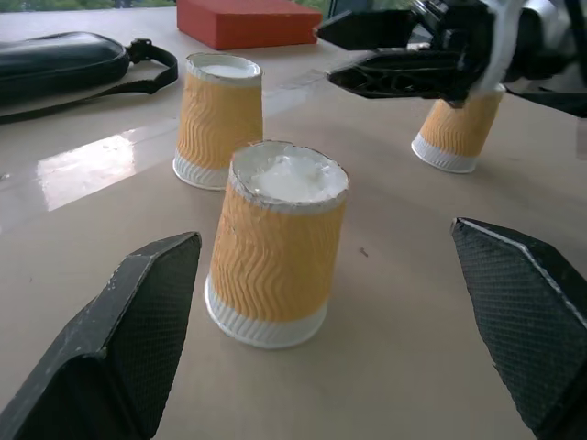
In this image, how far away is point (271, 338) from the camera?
17.9 centimetres

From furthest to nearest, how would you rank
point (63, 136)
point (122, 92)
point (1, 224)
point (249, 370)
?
point (122, 92) → point (63, 136) → point (1, 224) → point (249, 370)

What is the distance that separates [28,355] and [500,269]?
182mm

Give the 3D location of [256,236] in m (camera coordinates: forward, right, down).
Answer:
(0.160, -0.016, 0.007)

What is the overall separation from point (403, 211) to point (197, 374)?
8.06 inches

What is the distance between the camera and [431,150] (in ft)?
1.208

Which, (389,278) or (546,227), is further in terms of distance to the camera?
(546,227)

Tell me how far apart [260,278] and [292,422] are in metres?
0.063

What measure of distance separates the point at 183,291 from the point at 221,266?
0.094m

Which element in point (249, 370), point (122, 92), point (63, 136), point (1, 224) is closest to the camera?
point (249, 370)

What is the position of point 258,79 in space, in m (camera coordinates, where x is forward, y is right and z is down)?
(0.257, -0.025, -0.101)

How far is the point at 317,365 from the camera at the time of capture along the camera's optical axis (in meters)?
0.177

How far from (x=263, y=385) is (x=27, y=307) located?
0.120 m

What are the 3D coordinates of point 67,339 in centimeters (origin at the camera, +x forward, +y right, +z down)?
(5.7, -3.6, 1.9)

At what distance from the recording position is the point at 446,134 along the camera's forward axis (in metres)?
0.353

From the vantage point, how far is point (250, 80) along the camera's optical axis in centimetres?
25.1

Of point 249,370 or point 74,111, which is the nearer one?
point 249,370

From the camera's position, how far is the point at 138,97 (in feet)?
1.267

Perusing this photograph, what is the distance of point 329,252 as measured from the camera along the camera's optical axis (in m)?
0.176

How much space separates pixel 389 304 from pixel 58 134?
29.7cm

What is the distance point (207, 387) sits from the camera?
0.159 metres

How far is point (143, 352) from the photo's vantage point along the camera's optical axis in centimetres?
6.6

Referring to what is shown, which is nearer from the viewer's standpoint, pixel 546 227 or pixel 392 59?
pixel 392 59
